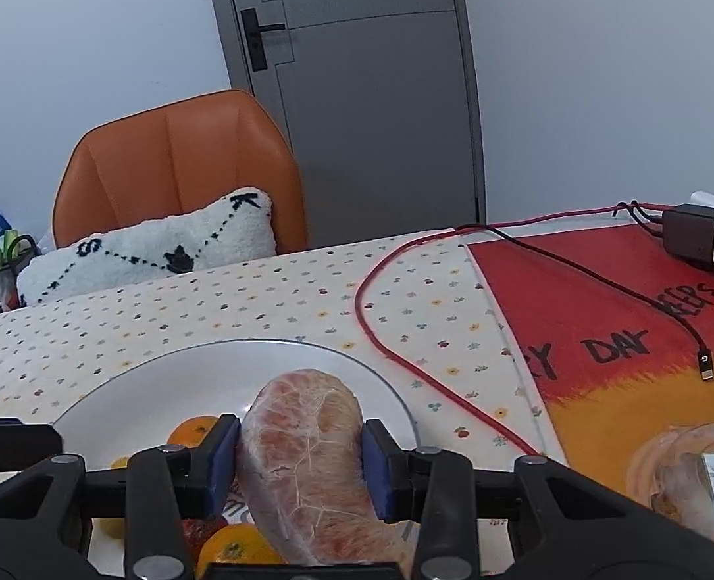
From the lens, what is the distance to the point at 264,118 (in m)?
0.835

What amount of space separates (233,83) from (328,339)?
154.7 cm

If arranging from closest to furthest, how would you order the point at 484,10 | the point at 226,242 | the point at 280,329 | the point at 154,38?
1. the point at 280,329
2. the point at 226,242
3. the point at 484,10
4. the point at 154,38

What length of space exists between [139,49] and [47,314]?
4.836 feet

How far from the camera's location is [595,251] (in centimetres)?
41.3

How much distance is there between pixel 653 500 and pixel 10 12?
222.9 centimetres

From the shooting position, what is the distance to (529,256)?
420mm

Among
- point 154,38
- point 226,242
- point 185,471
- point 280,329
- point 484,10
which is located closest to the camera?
point 185,471

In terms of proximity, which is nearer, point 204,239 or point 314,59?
point 204,239

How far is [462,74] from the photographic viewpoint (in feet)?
5.541

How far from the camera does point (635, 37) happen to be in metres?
0.731

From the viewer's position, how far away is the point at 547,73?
3.753ft

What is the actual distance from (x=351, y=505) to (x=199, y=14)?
1.824 meters

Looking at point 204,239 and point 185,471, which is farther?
point 204,239

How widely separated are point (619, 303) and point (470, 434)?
0.594ft

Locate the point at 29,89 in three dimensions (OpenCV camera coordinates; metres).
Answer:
(-1.266, -0.820, 1.509)

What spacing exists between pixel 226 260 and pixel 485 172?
1350 mm

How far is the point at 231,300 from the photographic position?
42.6 cm

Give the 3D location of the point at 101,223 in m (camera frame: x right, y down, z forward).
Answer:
(-0.472, -0.129, 0.819)

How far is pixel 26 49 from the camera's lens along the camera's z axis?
143.2cm

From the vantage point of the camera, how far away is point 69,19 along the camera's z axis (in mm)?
1415

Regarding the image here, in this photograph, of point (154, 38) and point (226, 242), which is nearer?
point (226, 242)

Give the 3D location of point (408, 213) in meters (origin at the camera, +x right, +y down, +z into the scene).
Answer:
(0.208, -0.303, 1.927)
